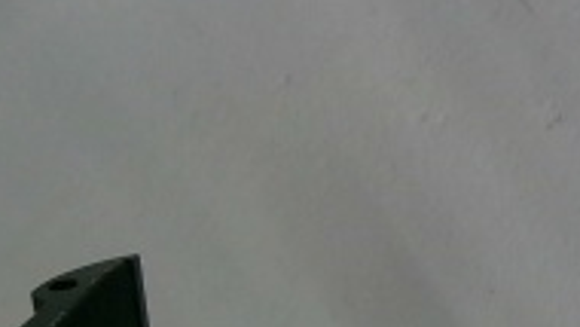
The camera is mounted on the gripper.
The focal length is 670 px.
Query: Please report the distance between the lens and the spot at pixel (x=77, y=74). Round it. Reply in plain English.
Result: The spot at pixel (x=77, y=74) appears at a camera distance of 8 inches.
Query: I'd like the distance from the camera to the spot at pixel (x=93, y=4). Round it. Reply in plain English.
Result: The depth of the spot at pixel (x=93, y=4) is 8 inches.
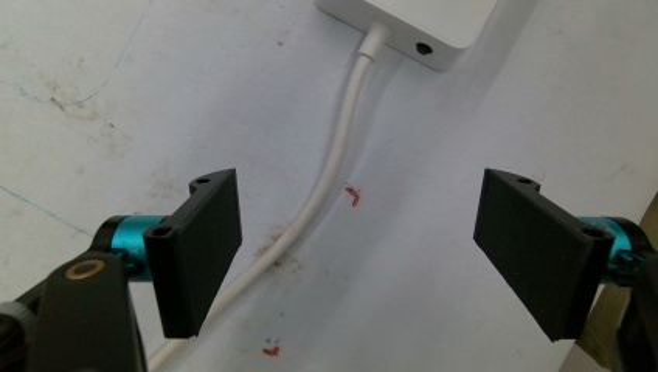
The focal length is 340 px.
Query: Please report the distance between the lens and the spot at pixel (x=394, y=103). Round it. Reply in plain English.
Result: The spot at pixel (x=394, y=103) appears at a camera distance of 7 inches.
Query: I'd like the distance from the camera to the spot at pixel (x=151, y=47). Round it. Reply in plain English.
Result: The depth of the spot at pixel (x=151, y=47) is 7 inches.
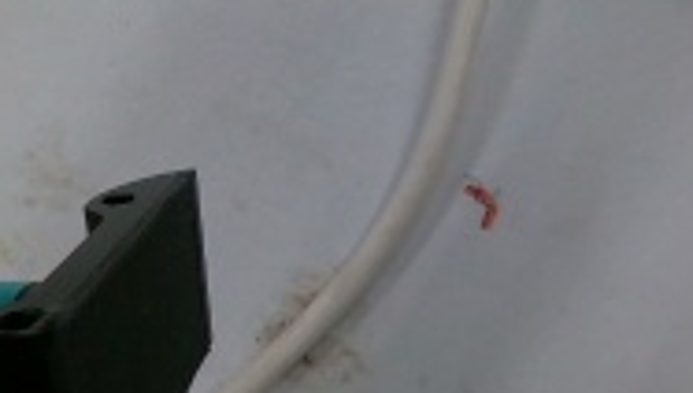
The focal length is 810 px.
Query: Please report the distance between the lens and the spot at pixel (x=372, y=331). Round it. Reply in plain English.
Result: The spot at pixel (x=372, y=331) appears at a camera distance of 8 inches.
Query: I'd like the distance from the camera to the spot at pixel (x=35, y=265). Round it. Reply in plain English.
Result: The depth of the spot at pixel (x=35, y=265) is 8 inches.
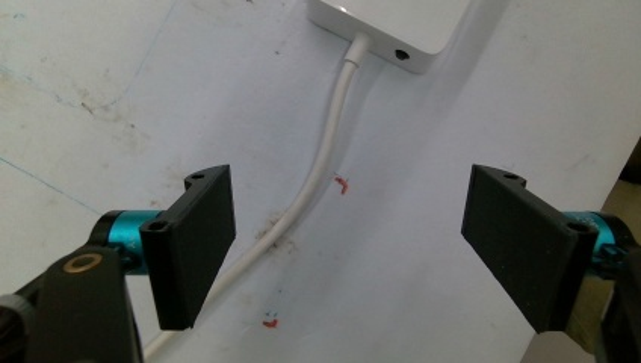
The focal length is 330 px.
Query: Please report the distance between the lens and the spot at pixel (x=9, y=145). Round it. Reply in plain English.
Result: The spot at pixel (x=9, y=145) appears at a camera distance of 9 inches.
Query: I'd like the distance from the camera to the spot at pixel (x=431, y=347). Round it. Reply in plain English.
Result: The depth of the spot at pixel (x=431, y=347) is 8 inches.
